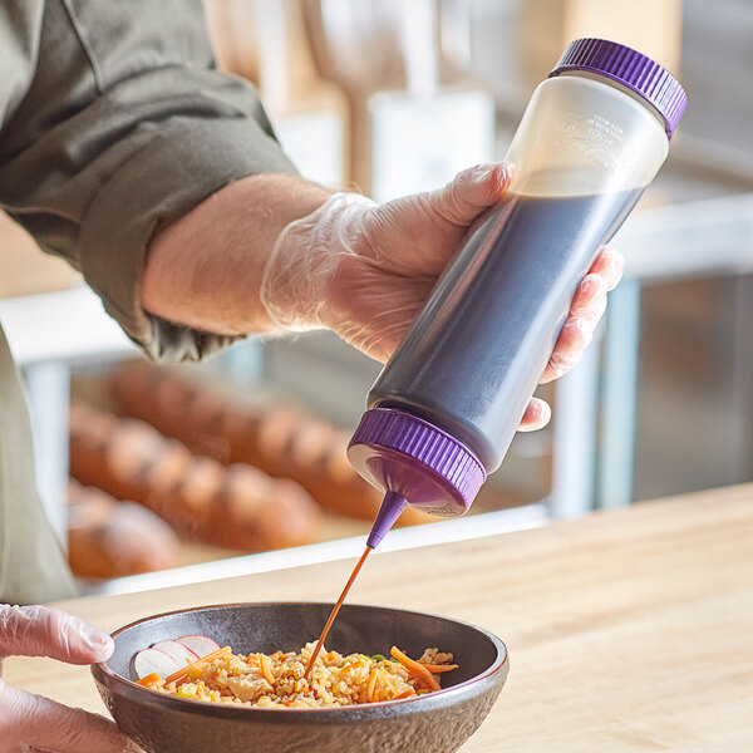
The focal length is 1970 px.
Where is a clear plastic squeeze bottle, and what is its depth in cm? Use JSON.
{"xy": [513, 280], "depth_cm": 87.0}
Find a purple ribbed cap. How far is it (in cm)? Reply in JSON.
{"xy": [629, 74], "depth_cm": 89.3}
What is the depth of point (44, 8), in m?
1.17
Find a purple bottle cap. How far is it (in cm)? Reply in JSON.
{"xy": [413, 464], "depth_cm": 83.2}
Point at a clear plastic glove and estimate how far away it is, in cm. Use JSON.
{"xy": [402, 269], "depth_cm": 103.2}
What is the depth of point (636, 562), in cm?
122.3
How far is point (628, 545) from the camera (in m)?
1.26
